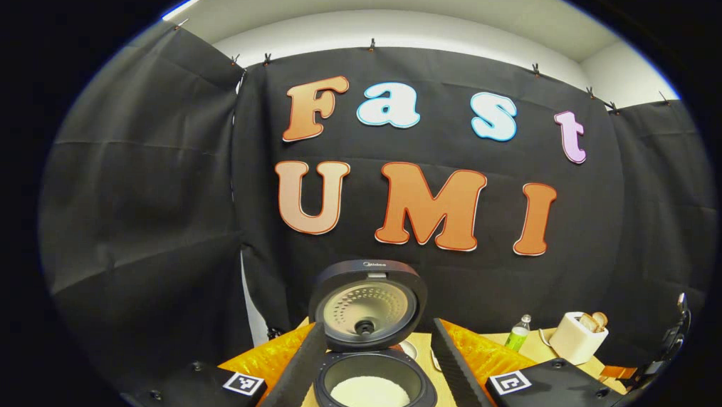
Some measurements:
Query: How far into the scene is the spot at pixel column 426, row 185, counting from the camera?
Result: 0.745 meters.
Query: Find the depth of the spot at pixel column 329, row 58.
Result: 0.846 meters.
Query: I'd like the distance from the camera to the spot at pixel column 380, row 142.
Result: 0.792 meters.
